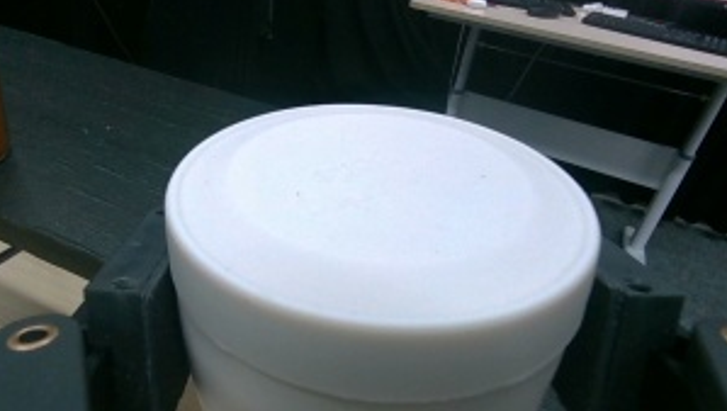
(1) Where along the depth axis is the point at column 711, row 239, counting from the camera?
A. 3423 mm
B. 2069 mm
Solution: B
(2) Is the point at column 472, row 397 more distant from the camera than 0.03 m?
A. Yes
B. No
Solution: A
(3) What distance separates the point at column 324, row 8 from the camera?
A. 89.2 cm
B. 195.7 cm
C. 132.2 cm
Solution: B
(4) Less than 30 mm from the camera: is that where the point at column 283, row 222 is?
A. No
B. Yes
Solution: A
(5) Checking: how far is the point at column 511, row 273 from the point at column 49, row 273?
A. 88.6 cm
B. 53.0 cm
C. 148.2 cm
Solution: B
